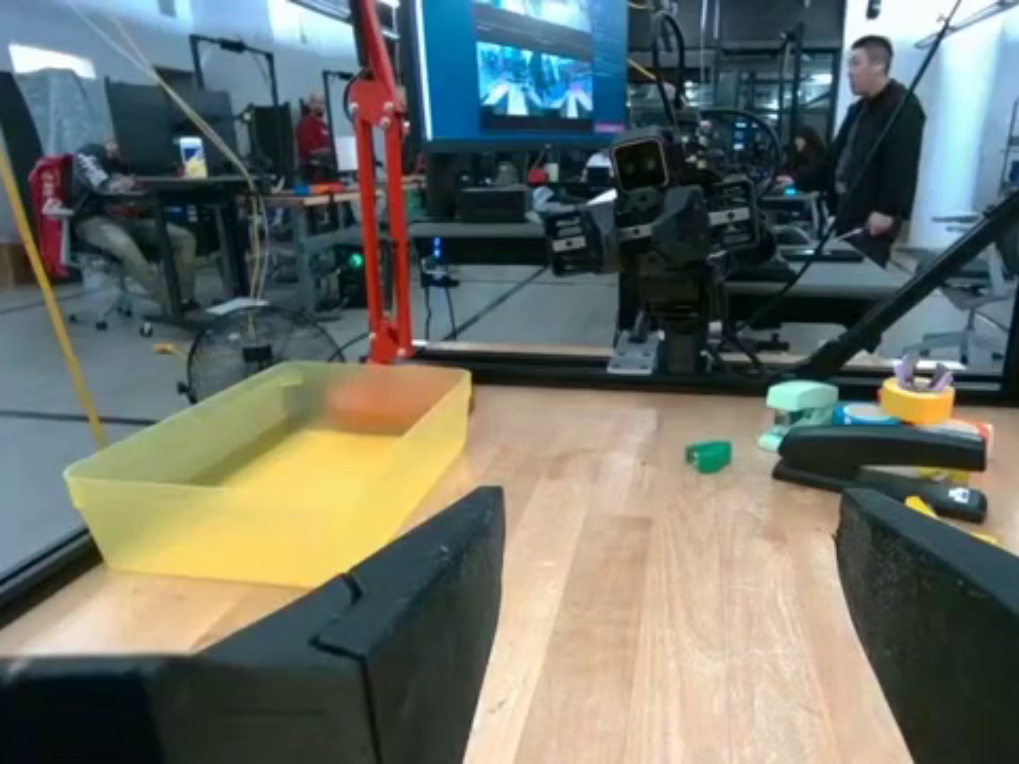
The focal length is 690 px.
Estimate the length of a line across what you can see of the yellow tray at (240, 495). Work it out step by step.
True span ~ 27.6 cm
Edge pixels: (110, 565), (470, 391)
Span in the image = sqrt((470 - 110)**2 + (565 - 391)**2) = 400 px
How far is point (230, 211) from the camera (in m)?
3.99
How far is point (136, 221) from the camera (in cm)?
396.5
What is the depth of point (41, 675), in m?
0.04
